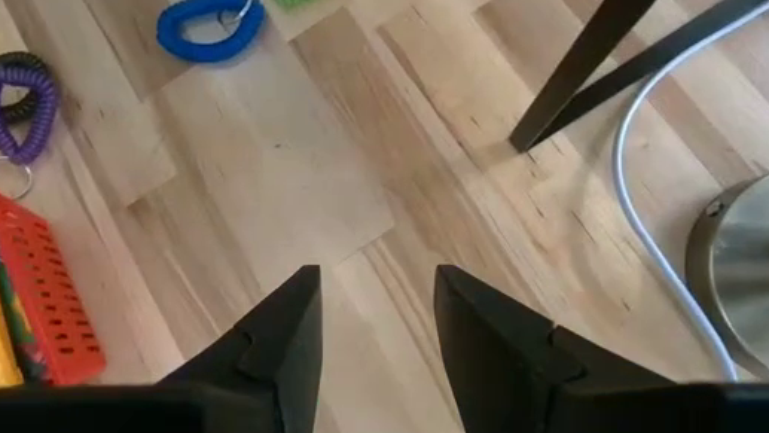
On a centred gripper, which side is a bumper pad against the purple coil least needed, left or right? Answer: Right
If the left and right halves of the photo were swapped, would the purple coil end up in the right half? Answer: Yes
